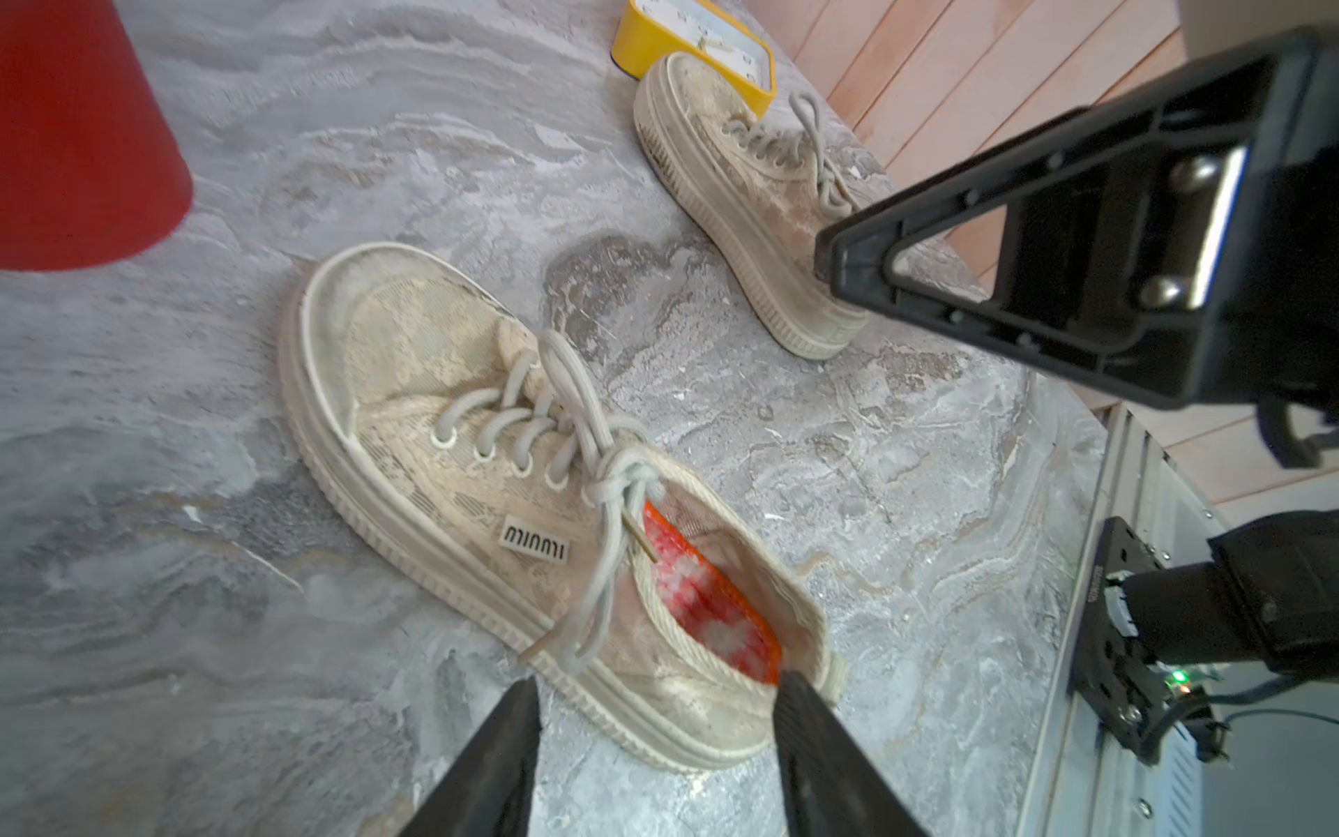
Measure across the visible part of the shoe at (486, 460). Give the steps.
True size ≈ 22.0 cm
Edge pixels: (309, 279), (763, 745)
Size in the image = √((763 − 309)² + (745 − 279)²) = 651 px
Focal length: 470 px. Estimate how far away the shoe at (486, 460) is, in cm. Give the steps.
Distance = focal length × true size / size in the image = 470 × 22.0 / 651 = 15.9 cm
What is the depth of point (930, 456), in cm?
35.6
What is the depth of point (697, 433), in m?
0.272
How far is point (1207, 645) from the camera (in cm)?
31.3
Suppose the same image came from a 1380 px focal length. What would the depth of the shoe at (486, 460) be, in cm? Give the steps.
Distance = focal length × true size / size in the image = 1380 × 22.0 / 651 = 46.6 cm
